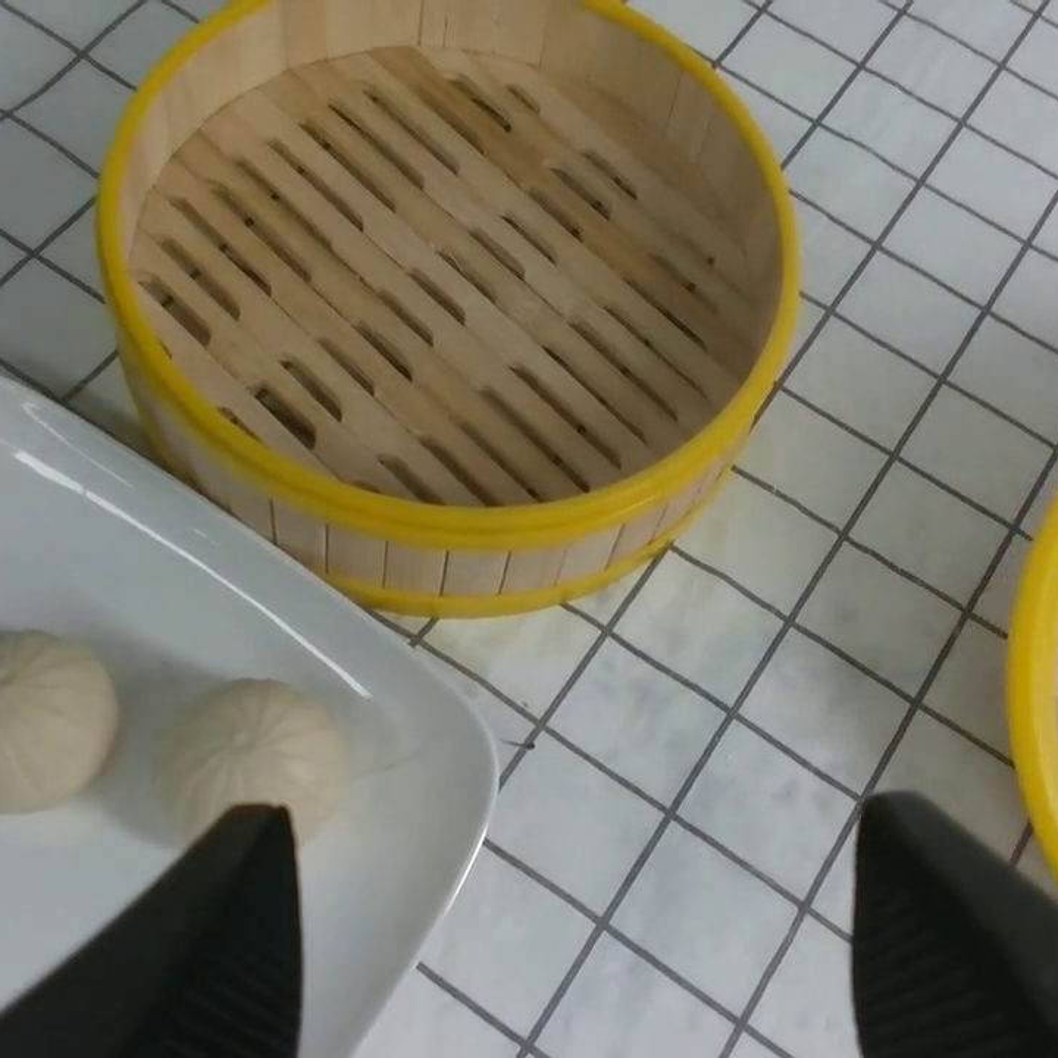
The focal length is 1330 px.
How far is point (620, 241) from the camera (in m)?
0.47
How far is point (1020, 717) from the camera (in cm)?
37.4
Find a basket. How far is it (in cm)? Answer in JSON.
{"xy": [448, 240], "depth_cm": 46.1}
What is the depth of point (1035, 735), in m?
0.37
